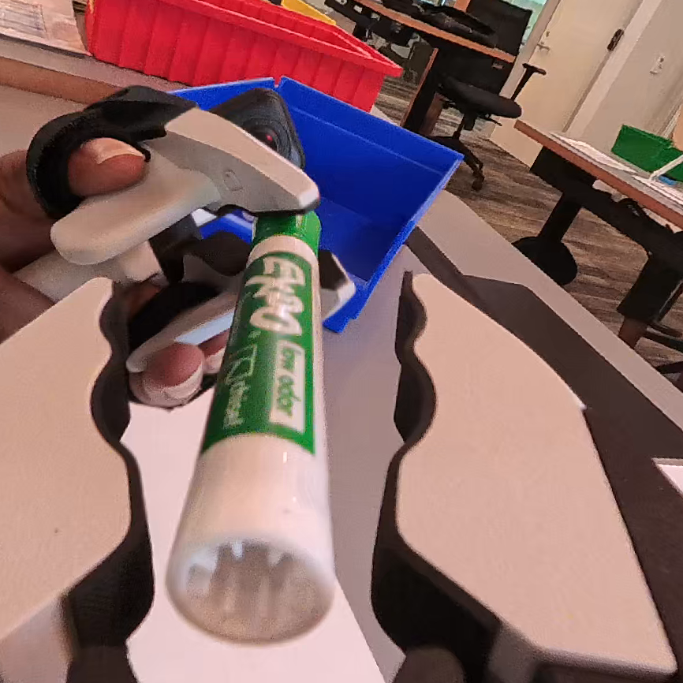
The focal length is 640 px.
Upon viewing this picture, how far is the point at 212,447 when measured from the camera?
0.083 metres

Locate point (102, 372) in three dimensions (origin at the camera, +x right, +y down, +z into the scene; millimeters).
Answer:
(-37, 5, 95)

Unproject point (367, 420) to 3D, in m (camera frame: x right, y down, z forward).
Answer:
(0.013, 0.049, 0.400)

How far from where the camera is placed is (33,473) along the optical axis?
0.077 metres

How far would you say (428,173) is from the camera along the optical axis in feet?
2.216

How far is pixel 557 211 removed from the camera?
262.1cm

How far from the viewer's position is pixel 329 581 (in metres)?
0.072

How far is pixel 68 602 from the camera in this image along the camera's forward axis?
0.209 ft

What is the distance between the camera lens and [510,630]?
66 millimetres

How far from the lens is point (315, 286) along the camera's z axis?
0.132 meters

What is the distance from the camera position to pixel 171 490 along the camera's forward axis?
0.955ft
